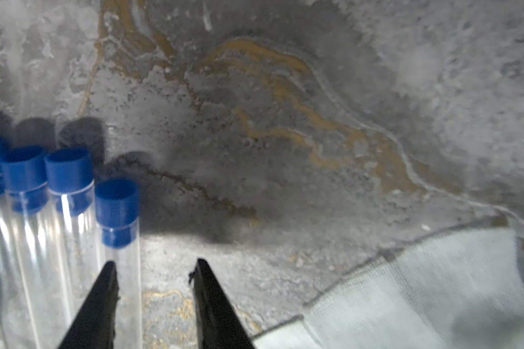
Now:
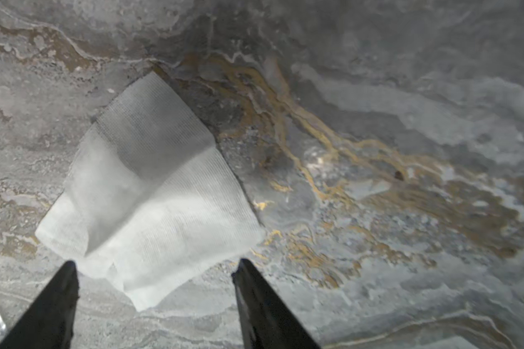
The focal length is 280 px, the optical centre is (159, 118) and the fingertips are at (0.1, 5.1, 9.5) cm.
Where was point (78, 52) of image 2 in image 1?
[408, 174]
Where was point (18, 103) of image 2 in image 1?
[284, 208]
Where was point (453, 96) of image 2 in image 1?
out of view
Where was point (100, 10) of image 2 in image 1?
[467, 136]
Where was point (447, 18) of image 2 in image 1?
out of view
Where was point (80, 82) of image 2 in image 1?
[390, 207]
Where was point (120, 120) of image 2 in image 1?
[428, 267]
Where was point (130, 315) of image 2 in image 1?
out of view
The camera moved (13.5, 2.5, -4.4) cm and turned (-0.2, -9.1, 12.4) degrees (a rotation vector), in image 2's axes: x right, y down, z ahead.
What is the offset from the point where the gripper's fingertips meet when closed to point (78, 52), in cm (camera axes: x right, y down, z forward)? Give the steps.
Same point in image 1: (408, 174)
Lens distortion: small
Without the rotation = (408, 174) rotated by (0.2, 9.1, -12.4) degrees = (509, 113)
Parallax in x = 509 − 78 = 431 px
Pixels from centre = 509 − 159 = 350 px
Depth = (focal length × move right − pixels from centre × move ahead) ÷ parallax = (280 × 13.5 − 350 × (-4.4)) ÷ 431 = (3780 − (-1540)) ÷ 431 = 5320 ÷ 431 = 12.3 cm
Right of the camera ≈ -3.5 cm
Down from the camera ≈ -2.7 cm
Offset = (right, down, depth) − fingertips = (-3.5, -2.7, 12.3) − (0.1, 5.1, 9.5) = (-3.6, -7.8, 2.8) cm
Is that point where the fingertips would close? no
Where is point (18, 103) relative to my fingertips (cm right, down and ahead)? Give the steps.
Same point in image 1: (284, 208)
Lens distortion: small
Without the rotation = (284, 208) rotated by (0.2, 9.1, -12.4) degrees = (360, 179)
Parallax in x = 360 − 18 = 342 px
Pixels from centre = 360 − 159 = 201 px
Depth = (focal length × move right − pixels from centre × move ahead) ÷ parallax = (280 × 13.5 − 201 × (-4.4)) ÷ 342 = (3780 − (-884.4)) ÷ 342 = 4664.4 ÷ 342 = 13.6 cm
Right of the camera = (x − centre x) × depth ÷ focal length = (18 − 159) × 13.6 ÷ 280 = -6.8 cm
Down from the camera = (y − centre y) × depth ÷ focal length = (103 − 118) × 13.6 ÷ 280 = -0.7 cm
Offset = (right, down, depth) − fingertips = (-6.8, -0.7, 13.6) − (0.1, 5.1, 9.5) = (-6.9, -5.8, 4.1) cm
Is that point where the fingertips would close? no
